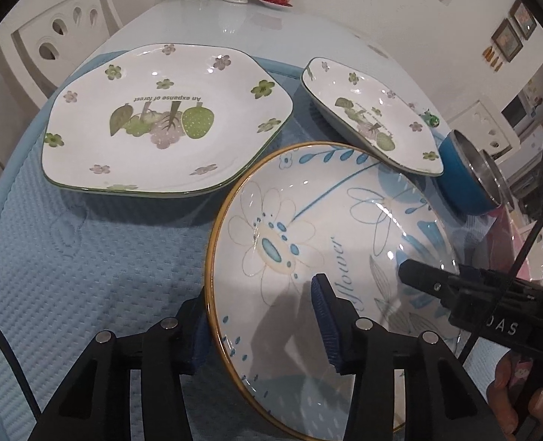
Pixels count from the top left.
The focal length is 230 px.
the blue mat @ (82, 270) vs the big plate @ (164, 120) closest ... The blue mat.
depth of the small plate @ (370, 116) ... 24.4 cm.
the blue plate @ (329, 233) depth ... 15.2 cm.
